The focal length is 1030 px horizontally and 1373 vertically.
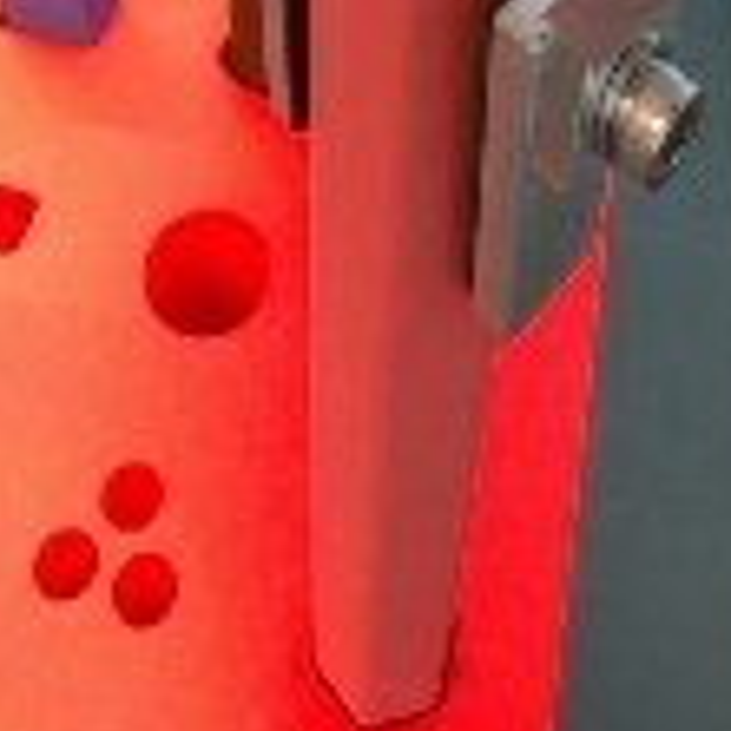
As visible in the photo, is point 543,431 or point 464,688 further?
point 543,431

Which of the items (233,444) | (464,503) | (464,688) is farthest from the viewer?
(233,444)

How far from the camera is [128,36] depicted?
33.3cm

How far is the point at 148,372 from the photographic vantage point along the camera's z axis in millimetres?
273

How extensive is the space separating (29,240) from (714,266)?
231mm

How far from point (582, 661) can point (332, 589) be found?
4.54 inches

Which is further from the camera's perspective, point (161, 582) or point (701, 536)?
point (701, 536)

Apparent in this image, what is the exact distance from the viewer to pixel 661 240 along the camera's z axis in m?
0.368

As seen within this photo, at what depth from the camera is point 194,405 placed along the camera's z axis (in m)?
0.268

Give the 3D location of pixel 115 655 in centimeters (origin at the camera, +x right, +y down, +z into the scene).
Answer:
(-5.7, 5.0, 23.6)

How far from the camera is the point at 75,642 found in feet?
0.778

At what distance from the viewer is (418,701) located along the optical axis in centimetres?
22.6

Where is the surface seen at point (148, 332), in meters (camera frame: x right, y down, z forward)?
(-0.059, -0.007, 0.279)

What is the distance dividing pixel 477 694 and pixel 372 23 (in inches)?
5.56

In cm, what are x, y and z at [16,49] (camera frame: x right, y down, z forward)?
(-11.1, -7.6, 32.8)

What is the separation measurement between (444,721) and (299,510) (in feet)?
0.175

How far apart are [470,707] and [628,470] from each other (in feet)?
0.368

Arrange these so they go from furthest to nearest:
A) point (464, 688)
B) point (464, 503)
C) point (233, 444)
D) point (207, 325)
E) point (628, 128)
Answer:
point (207, 325)
point (233, 444)
point (464, 688)
point (464, 503)
point (628, 128)

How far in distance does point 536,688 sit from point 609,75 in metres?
0.144

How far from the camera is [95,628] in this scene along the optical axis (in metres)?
0.239

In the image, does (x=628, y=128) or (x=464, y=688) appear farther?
(x=464, y=688)

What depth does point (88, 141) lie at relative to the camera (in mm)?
310

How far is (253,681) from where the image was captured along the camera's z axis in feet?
0.770
